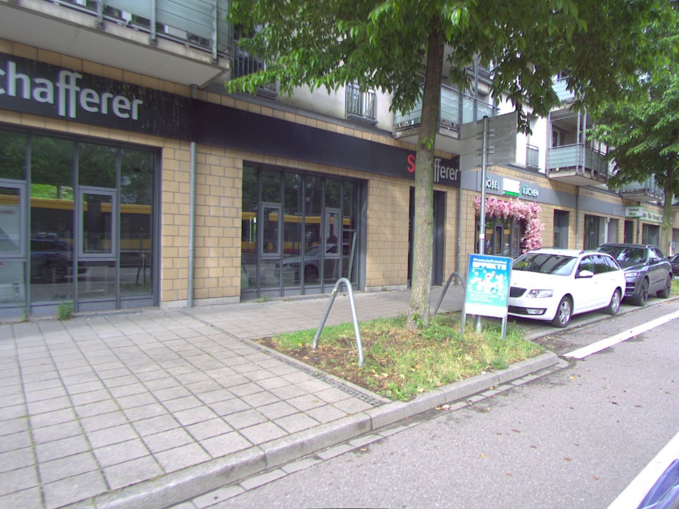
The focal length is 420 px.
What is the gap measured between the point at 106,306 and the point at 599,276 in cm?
995

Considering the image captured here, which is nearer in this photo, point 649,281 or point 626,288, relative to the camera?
point 626,288

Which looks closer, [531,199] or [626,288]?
[626,288]

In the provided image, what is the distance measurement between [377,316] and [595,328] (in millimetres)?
4366

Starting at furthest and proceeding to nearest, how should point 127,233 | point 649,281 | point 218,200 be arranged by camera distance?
1. point 127,233
2. point 649,281
3. point 218,200

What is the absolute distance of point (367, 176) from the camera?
11218 millimetres

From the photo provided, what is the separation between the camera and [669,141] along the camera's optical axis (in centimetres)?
1613

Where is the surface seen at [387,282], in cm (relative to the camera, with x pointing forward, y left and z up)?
(1182, -135, -75)

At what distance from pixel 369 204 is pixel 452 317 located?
14.4 feet

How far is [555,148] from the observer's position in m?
17.5

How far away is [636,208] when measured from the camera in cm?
2383

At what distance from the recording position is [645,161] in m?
17.2

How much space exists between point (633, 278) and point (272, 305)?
9.48 m

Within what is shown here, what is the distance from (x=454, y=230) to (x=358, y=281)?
414 cm

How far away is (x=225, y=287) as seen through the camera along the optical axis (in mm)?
8840

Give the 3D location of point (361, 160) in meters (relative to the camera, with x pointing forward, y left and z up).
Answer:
(10.83, -0.57, 2.34)

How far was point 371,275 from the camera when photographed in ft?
37.5

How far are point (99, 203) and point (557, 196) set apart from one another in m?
18.4

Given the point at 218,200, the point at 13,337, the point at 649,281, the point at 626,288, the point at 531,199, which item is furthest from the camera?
the point at 531,199

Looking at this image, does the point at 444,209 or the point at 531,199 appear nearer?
the point at 444,209

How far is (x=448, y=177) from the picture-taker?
1318 centimetres

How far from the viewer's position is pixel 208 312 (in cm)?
779

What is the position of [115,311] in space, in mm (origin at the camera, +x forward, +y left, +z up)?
(7685, 4021, -992)
